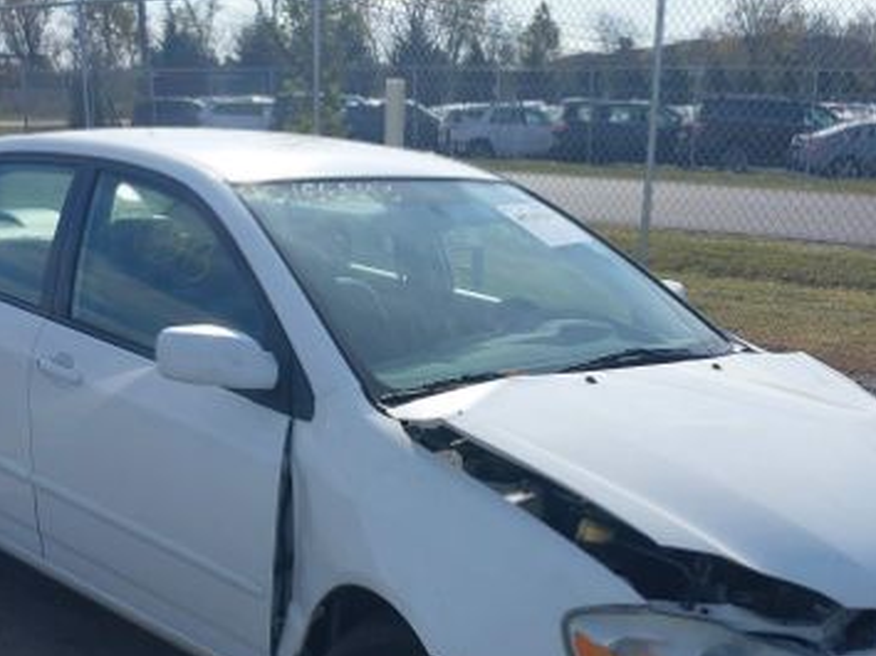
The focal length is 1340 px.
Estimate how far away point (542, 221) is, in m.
4.475
